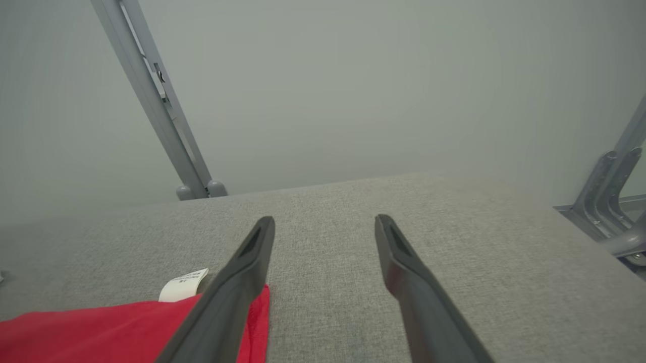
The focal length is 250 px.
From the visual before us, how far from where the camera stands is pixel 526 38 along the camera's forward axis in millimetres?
433

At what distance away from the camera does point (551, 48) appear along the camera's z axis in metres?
0.440

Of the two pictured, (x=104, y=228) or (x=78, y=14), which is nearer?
(x=104, y=228)

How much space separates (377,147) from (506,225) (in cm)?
36.1

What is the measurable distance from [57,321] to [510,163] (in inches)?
30.32

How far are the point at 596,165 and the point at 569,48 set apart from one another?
323mm

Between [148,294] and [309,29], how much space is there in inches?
17.65

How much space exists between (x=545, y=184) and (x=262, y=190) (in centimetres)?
71.6

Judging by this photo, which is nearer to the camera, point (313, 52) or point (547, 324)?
point (547, 324)

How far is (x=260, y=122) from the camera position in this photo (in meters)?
0.535

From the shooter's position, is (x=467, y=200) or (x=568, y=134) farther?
(x=568, y=134)

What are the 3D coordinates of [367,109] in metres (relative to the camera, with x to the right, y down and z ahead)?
(0.097, -0.151, 0.516)

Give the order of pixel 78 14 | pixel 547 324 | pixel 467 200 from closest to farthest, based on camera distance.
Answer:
pixel 547 324
pixel 467 200
pixel 78 14

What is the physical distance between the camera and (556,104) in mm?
498

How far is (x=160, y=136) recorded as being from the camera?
544 mm

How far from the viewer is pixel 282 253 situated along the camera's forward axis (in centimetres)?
21.4

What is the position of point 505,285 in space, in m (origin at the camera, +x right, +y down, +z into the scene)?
(0.131, 0.073, 0.172)

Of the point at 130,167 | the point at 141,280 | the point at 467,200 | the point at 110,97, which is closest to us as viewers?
the point at 141,280

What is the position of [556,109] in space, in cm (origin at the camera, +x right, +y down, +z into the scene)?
(49.9, -15.5, 50.3)

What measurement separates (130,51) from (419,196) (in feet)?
1.824

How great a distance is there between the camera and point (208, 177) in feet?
2.040

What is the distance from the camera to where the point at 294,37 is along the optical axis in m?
0.443

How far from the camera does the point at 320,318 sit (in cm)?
16.0
